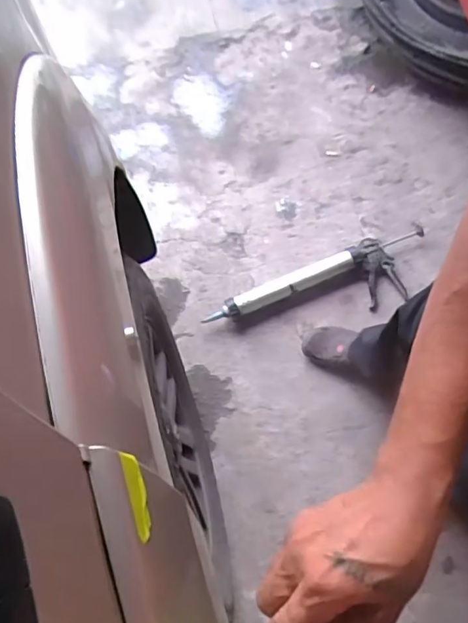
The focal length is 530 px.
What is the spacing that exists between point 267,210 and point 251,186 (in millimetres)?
96

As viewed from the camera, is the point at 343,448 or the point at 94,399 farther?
the point at 343,448

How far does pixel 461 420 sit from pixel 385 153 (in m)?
1.410

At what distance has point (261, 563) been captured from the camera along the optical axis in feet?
3.911

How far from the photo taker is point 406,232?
4.840ft

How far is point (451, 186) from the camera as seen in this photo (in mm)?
1532

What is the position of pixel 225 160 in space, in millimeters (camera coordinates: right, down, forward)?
(-27, -464, 1618)

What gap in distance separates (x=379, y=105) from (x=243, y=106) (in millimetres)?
429

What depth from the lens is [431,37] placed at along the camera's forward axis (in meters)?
1.614

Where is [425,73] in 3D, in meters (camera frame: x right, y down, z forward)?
(0.576, -0.715, 1.573)

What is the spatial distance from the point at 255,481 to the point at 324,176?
0.886 meters

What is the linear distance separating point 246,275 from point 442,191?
0.624m

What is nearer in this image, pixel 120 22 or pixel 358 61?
pixel 358 61

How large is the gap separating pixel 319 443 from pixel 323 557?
1006 mm

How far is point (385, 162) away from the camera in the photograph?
1.598 metres

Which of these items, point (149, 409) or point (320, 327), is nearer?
point (149, 409)

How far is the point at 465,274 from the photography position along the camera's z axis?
36.5 centimetres

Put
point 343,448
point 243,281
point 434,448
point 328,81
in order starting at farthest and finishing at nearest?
point 328,81 > point 243,281 > point 343,448 > point 434,448

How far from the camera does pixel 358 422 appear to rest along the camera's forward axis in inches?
51.58

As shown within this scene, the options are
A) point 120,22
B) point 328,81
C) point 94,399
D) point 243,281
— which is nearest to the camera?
point 94,399

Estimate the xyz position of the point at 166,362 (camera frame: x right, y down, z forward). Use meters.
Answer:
(-0.150, 0.113, 1.165)

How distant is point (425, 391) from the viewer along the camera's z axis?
366 millimetres

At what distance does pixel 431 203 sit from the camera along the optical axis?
153.0 cm
